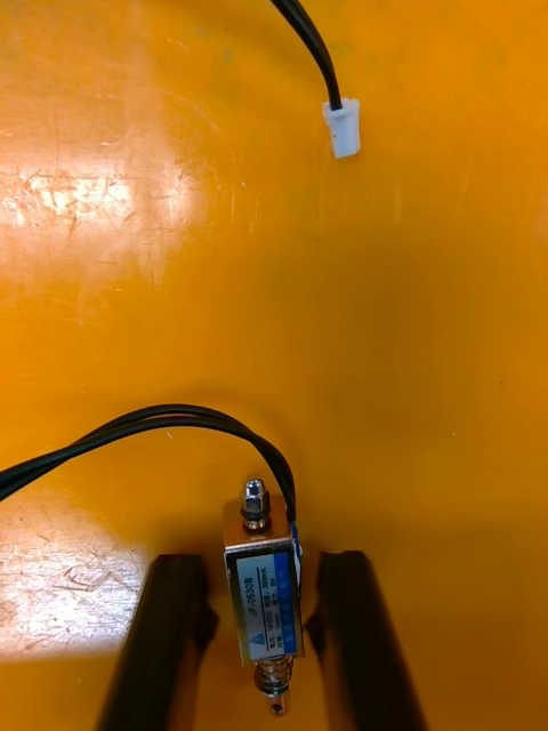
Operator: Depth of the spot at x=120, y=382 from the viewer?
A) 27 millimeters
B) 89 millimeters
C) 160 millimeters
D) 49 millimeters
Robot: B) 89 millimeters
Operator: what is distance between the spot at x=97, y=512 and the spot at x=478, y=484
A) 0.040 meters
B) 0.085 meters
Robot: B) 0.085 meters
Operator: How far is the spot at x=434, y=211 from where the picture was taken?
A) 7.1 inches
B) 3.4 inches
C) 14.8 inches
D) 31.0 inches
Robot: B) 3.4 inches
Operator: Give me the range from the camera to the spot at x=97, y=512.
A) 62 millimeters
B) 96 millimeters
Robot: B) 96 millimeters
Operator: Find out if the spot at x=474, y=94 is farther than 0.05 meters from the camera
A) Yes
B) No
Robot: A) Yes
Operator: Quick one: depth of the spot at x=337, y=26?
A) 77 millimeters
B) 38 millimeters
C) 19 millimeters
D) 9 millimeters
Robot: A) 77 millimeters
